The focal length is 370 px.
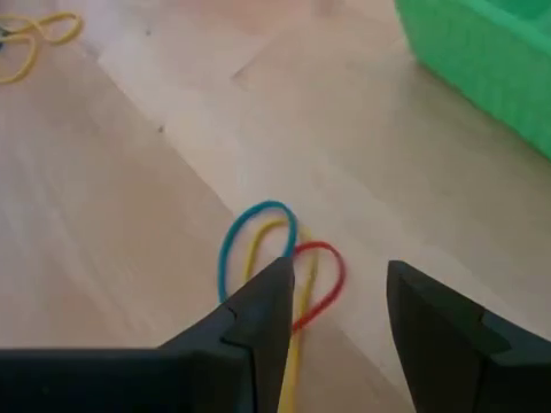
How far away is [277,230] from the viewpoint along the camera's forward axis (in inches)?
6.15

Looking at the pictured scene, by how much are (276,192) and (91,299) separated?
96mm

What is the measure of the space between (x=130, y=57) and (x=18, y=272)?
0.463 ft

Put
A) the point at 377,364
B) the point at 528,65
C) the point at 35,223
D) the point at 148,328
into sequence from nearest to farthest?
the point at 528,65
the point at 377,364
the point at 148,328
the point at 35,223

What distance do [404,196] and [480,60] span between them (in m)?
0.054

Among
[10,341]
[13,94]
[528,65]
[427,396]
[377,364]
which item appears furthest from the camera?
[13,94]

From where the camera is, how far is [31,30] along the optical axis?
0.303 meters

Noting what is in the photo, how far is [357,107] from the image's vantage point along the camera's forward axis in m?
0.169

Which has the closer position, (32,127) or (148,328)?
(148,328)

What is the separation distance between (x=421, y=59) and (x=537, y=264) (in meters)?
0.097

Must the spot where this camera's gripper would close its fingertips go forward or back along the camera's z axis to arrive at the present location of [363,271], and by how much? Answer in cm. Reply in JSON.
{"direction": "forward", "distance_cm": 2.9}

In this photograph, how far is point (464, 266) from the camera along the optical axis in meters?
0.125

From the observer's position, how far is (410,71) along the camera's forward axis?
0.167 metres

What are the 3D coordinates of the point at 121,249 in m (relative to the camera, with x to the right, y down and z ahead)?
(-0.071, 0.020, 0.180)

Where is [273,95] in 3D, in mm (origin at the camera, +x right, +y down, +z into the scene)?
(0, -56, 189)

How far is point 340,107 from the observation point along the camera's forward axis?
6.78 inches

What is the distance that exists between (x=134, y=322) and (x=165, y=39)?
0.174 m

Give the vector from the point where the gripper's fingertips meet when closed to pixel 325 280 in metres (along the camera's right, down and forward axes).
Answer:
(-0.001, 0.009, 0.032)

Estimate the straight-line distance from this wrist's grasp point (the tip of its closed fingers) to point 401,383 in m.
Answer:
0.045

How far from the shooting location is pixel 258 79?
0.198 metres

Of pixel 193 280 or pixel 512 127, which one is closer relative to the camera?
pixel 512 127

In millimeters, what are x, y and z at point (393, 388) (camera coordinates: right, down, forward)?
(38, 59, 117)

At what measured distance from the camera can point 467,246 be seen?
5.01 inches

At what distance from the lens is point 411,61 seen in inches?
6.68

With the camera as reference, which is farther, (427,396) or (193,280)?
(193,280)

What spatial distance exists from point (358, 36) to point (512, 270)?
0.441ft

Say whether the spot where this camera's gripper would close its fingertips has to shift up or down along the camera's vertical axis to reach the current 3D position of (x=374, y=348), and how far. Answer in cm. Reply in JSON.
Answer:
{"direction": "down", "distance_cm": 3.0}
